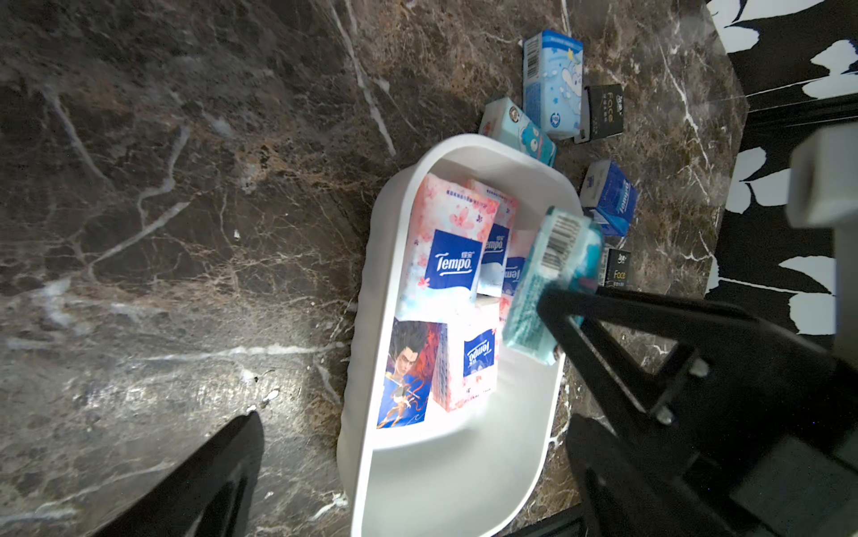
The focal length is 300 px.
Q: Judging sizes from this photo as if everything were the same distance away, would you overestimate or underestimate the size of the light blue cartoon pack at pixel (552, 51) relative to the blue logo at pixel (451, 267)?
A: underestimate
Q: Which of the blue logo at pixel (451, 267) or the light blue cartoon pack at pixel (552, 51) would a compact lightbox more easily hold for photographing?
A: the blue logo
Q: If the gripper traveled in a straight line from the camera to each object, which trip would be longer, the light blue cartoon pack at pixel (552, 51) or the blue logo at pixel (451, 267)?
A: the light blue cartoon pack
